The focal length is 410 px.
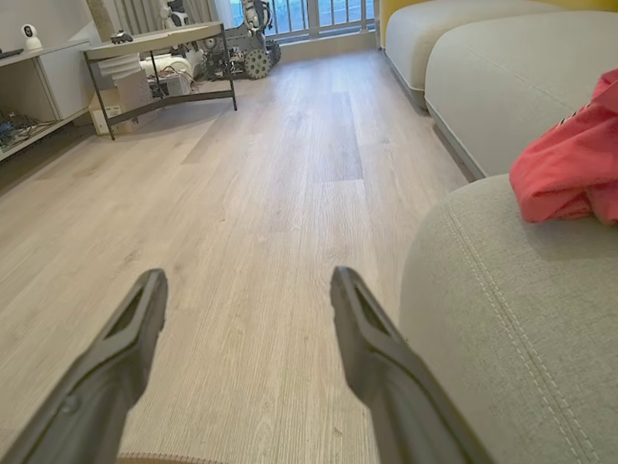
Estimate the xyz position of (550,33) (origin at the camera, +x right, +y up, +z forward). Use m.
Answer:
(0.610, 0.505, 1.133)

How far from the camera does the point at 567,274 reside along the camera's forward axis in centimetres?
35.0

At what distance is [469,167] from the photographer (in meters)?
1.22

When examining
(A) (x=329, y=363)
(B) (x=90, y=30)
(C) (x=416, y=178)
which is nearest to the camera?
(A) (x=329, y=363)

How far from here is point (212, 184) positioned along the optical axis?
1.48 m

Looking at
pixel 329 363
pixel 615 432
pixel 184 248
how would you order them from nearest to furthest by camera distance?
1. pixel 615 432
2. pixel 329 363
3. pixel 184 248

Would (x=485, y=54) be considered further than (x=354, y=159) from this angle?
No

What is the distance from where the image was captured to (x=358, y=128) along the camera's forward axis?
179.3 centimetres

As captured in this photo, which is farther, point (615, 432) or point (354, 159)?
point (354, 159)

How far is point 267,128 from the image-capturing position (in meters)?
1.96

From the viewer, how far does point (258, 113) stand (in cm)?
223.2

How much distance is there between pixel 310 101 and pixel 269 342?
1.76 meters

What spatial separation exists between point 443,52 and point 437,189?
51.8 centimetres

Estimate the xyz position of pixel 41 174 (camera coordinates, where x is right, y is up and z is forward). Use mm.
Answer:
(-1278, 270, 1826)

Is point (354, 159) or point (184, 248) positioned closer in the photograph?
point (184, 248)

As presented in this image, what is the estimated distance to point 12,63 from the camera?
72.09 inches

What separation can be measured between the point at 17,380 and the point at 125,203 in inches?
30.96

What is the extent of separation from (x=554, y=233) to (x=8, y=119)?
2314 millimetres

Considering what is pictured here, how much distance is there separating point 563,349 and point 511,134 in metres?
0.67

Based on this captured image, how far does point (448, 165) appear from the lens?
1387mm

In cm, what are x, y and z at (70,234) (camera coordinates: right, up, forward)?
(-77.5, -1.3, 126.5)

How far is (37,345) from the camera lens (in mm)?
842

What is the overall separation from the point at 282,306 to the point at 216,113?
1748 millimetres
